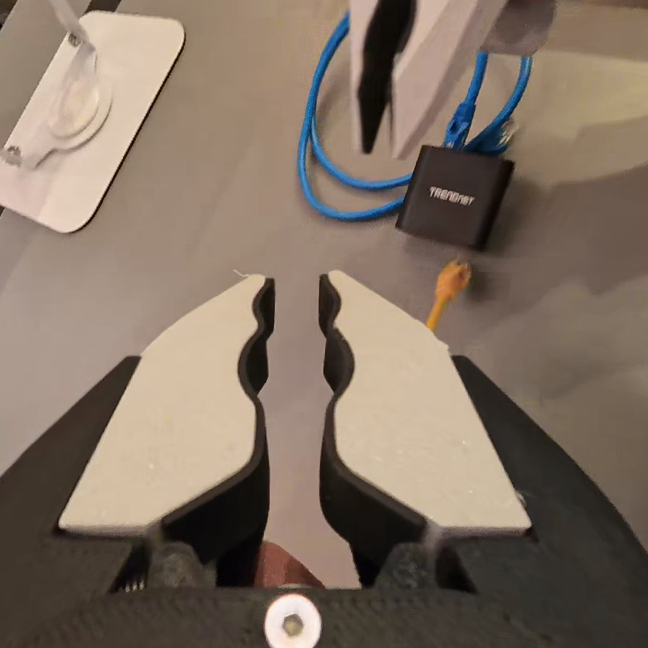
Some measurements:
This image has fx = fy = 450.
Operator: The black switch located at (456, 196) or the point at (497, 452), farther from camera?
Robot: The black switch located at (456, 196)
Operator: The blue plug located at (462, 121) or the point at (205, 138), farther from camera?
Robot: The point at (205, 138)
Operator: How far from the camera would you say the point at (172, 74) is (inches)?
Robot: 15.6 in
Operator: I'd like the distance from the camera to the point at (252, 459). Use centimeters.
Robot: 7.2 cm
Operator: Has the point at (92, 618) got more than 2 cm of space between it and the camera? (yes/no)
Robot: Yes
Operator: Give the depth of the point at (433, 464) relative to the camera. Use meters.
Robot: 0.073 m
